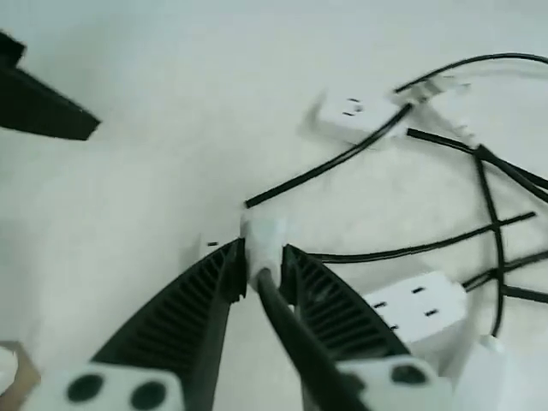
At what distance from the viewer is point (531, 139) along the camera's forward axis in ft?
0.818

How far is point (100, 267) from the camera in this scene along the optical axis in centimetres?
23.6

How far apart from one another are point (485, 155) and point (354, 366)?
0.206 m

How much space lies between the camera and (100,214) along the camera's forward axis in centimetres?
25.3

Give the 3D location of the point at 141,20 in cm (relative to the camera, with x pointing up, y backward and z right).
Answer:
(16.3, -34.0, -12.4)

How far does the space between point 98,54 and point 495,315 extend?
13.52 inches

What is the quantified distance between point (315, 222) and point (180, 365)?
0.531 feet

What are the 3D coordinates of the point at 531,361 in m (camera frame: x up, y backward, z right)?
(-0.077, -0.191, 0.123)

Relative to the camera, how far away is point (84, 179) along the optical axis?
267mm

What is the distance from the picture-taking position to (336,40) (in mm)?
307

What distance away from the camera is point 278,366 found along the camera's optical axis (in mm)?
201

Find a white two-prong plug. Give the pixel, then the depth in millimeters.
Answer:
(264,238), 135 millimeters

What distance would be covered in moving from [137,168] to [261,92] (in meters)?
0.105

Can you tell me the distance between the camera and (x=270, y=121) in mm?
275

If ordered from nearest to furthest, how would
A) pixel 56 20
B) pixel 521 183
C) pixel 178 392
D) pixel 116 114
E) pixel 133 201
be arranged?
pixel 178 392 < pixel 521 183 < pixel 133 201 < pixel 116 114 < pixel 56 20

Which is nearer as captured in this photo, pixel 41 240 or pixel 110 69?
pixel 41 240

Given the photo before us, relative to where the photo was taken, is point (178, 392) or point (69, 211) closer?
point (178, 392)

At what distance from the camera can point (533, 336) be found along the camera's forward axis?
0.197 meters
